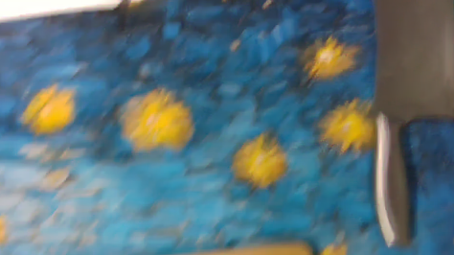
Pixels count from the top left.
Prompt: From the middle of the image, which direction, left or right, should a sideways sweep go so that it meets the handle on its way to the border?
Response: Right

Prompt: Which half of the photo, right or left, would you crop off to keep the handle?
Response: Left

Prompt: Is the claim 'the broad dull-grey metal cleaver is not on the right side of the photo' correct?
Response: No

